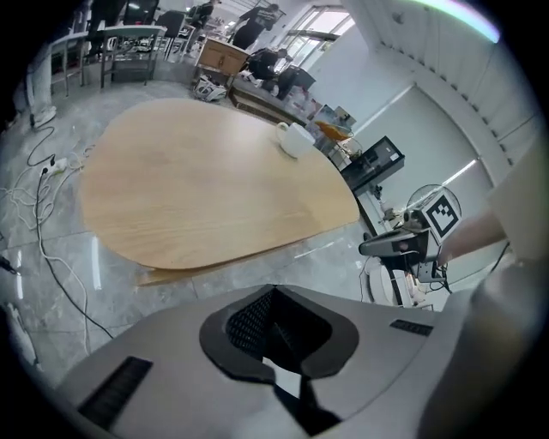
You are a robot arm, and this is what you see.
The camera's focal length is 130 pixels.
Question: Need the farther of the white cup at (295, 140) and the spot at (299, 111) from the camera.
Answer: spot at (299, 111)

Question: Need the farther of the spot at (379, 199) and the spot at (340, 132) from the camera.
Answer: spot at (379, 199)

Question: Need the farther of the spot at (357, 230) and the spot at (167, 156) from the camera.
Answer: spot at (357, 230)

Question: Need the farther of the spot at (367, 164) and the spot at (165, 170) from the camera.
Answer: spot at (367, 164)

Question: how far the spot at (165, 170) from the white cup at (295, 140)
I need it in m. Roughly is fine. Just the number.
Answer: 0.4

